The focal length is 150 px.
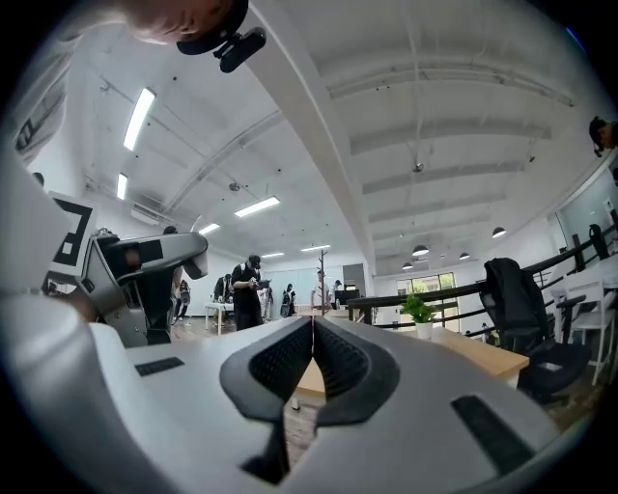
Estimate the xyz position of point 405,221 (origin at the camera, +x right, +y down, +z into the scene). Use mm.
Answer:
(3721, -990, 5202)

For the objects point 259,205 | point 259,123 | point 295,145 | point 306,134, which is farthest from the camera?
point 259,205

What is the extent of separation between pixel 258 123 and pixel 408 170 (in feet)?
11.70

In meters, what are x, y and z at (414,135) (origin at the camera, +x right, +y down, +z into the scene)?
(2.047, -2.199, 2.123)

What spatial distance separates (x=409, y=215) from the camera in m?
4.66

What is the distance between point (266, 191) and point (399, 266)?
718.8 centimetres

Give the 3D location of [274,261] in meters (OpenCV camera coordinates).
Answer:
(-1.906, 0.817, 7.444)

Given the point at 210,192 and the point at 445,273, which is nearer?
the point at 210,192

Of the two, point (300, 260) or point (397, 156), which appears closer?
point (397, 156)

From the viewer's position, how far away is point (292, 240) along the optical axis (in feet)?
24.16

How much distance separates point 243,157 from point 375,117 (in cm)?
275.7

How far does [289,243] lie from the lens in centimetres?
757.0

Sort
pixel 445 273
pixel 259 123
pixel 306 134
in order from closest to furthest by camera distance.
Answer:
pixel 306 134 < pixel 259 123 < pixel 445 273

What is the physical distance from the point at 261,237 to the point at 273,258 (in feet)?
4.29

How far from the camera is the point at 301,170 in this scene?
3243 mm

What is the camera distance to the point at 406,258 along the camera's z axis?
702.4 centimetres

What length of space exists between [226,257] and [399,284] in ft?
29.36

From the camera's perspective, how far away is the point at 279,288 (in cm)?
662.1

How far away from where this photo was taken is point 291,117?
2.706 feet

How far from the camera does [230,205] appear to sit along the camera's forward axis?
444.8 cm

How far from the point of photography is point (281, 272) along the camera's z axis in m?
6.96

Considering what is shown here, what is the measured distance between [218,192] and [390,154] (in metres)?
4.67

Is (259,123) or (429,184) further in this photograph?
(429,184)
